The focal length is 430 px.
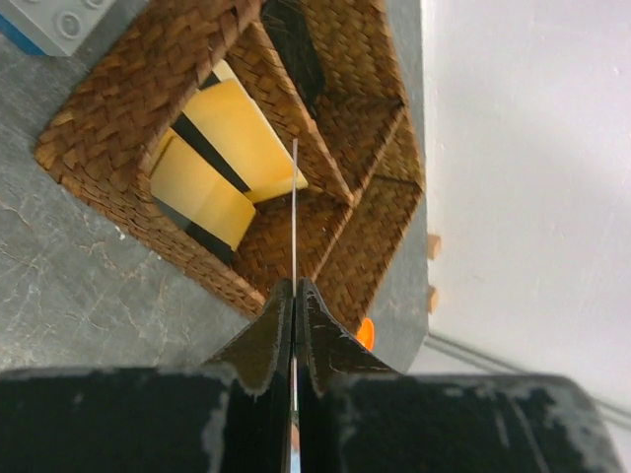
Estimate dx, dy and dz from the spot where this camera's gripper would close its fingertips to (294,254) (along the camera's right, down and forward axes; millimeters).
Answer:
(-7, -7, 130)

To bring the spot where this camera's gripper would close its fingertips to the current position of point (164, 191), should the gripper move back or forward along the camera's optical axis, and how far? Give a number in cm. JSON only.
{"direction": "forward", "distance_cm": 8.8}

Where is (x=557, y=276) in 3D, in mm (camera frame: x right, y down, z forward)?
(363, 60, 649)

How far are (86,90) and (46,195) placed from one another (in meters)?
0.06

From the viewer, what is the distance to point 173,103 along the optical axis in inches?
6.25

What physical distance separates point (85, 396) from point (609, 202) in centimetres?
63.1

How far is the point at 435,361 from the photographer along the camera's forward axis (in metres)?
0.89

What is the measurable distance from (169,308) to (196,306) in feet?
0.08

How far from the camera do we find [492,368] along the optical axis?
0.84m

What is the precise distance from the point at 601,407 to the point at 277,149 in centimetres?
81.5

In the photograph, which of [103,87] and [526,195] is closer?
[103,87]

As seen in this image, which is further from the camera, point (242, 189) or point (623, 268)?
point (623, 268)

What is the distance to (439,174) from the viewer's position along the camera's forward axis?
64.1 centimetres

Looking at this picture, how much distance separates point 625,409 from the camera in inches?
29.85

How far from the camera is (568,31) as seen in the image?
0.44m

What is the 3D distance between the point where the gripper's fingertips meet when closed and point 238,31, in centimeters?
10.8

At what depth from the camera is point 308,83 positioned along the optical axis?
31.2 centimetres

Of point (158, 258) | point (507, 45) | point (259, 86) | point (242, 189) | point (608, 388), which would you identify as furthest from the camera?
point (608, 388)

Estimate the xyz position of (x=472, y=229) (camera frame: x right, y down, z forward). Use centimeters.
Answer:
(24.6, -1.1, 67.7)

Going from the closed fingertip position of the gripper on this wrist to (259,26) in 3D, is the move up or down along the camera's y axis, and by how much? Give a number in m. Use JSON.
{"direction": "up", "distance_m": 0.110}

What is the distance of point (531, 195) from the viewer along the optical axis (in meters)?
0.58

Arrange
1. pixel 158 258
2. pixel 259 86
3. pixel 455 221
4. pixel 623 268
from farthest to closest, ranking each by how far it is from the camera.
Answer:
pixel 455 221, pixel 623 268, pixel 158 258, pixel 259 86

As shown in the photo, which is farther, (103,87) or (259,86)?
(259,86)

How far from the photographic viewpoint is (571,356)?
0.74m

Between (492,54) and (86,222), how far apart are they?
46.8 centimetres

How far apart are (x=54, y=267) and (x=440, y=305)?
745mm

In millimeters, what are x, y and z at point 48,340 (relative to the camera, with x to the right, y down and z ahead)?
(-142, 55, 220)
